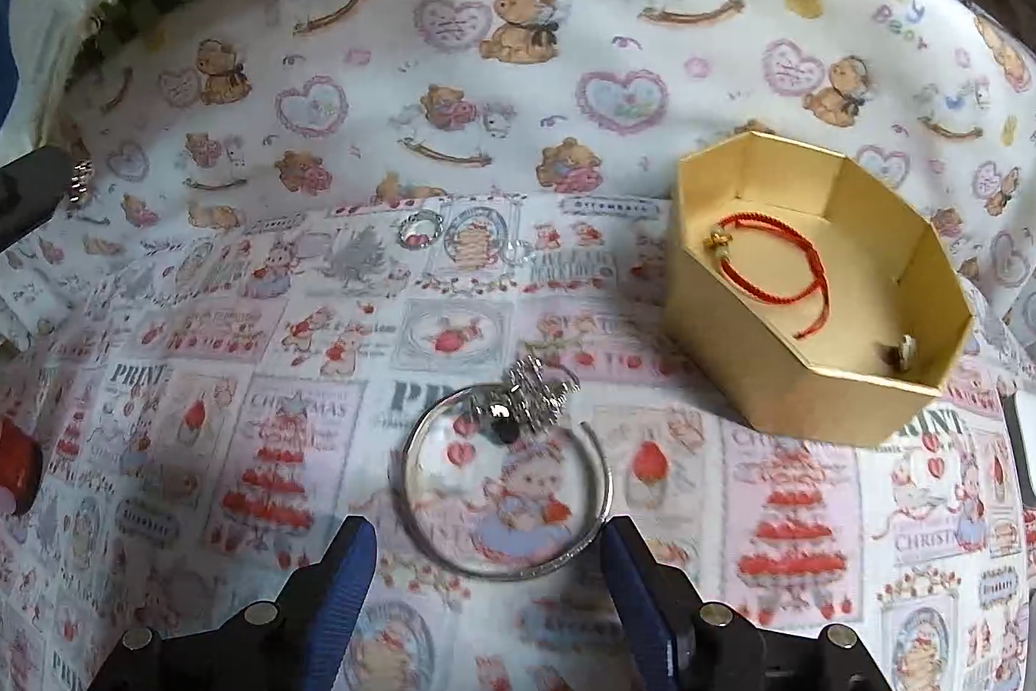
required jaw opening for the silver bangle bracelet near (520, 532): 0.066 m
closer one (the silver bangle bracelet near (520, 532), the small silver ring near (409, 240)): the silver bangle bracelet
